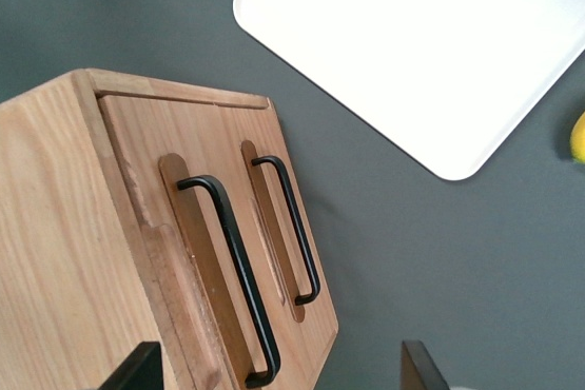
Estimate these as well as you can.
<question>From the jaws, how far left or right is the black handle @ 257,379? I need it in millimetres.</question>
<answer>left: 26 millimetres</answer>
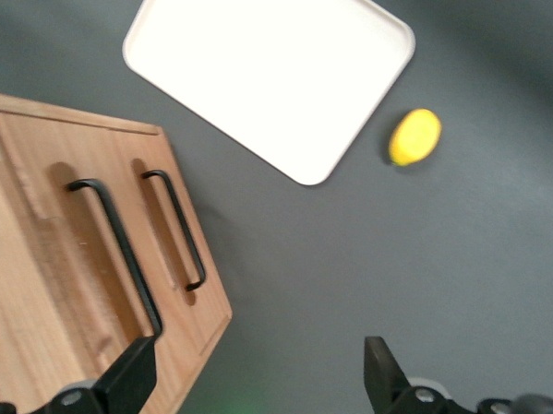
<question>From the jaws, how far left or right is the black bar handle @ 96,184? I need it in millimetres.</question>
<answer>left: 153 millimetres</answer>
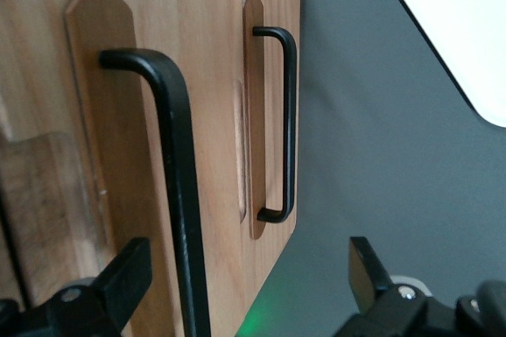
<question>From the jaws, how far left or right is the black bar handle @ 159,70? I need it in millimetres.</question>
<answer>left: 27 millimetres</answer>
